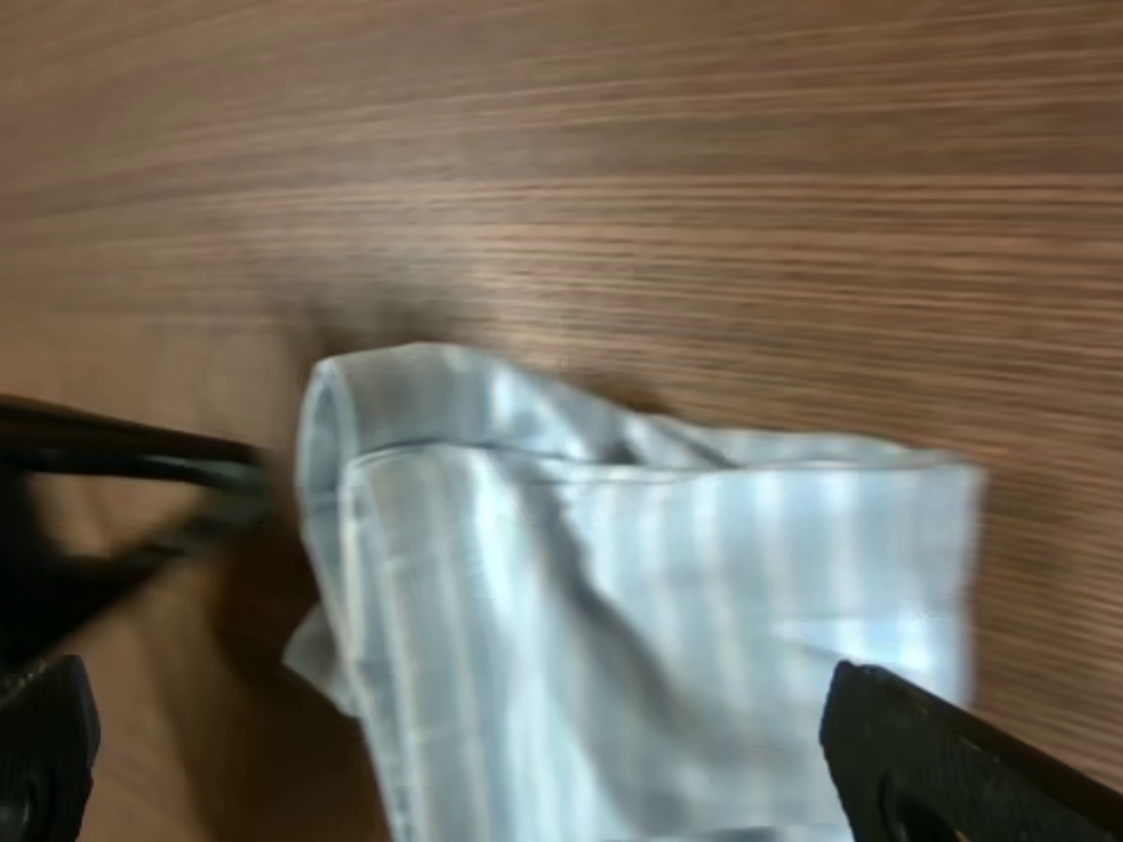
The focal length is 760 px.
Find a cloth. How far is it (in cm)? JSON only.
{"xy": [611, 574], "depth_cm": 14.0}
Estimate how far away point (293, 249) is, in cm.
25.0
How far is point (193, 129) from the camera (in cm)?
27.9
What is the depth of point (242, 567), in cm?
25.9
